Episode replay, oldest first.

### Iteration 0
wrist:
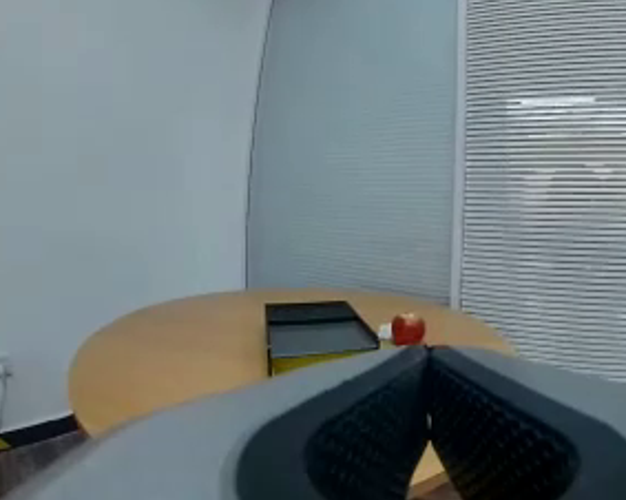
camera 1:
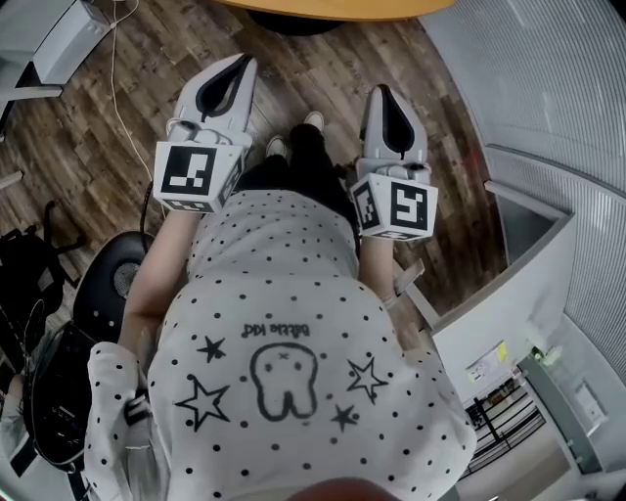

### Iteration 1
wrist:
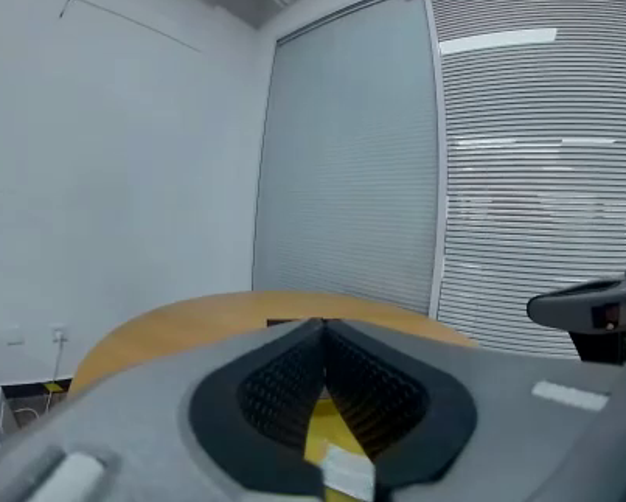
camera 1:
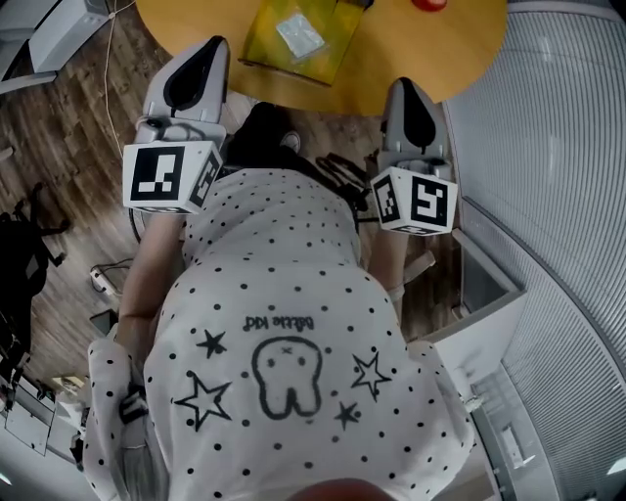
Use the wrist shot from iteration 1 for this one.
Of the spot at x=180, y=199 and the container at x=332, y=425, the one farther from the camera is the spot at x=180, y=199.
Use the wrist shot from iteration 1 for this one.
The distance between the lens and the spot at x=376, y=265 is one hundred four centimetres.
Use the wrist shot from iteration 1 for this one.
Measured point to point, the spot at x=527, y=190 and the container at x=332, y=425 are ninety-four centimetres apart.
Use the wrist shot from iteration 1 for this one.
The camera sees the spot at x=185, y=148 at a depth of one hundred twenty-five centimetres.
